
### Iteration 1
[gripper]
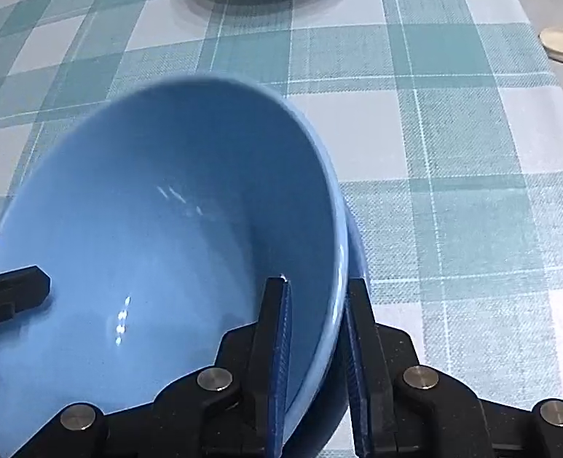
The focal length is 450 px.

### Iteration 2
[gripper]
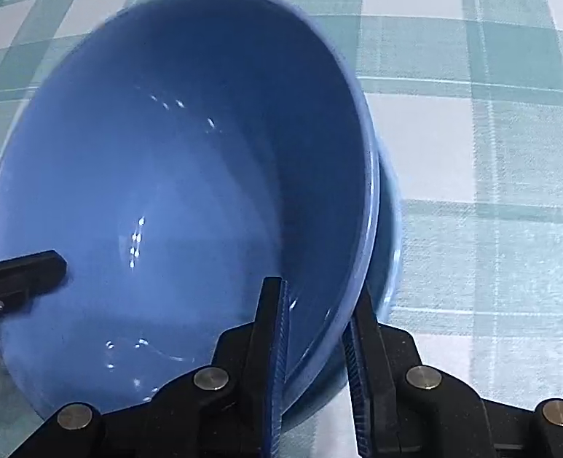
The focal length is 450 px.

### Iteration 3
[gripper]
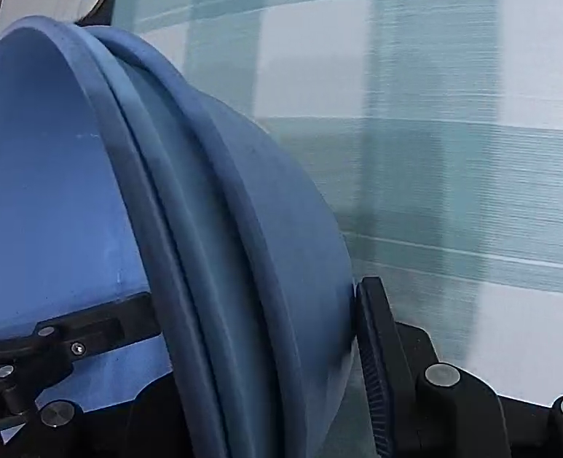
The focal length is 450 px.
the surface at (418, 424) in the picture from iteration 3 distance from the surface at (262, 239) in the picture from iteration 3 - 4.3 cm.
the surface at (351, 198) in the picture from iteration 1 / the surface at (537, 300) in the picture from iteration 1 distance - 12.5 cm.
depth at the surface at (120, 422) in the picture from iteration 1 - 7.6 cm.
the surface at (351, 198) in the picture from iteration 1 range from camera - 26.2 cm.
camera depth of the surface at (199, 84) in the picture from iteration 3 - 29.7 cm.
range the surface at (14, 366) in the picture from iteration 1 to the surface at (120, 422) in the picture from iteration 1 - 12.3 cm.
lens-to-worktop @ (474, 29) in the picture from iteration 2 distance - 28.0 cm.
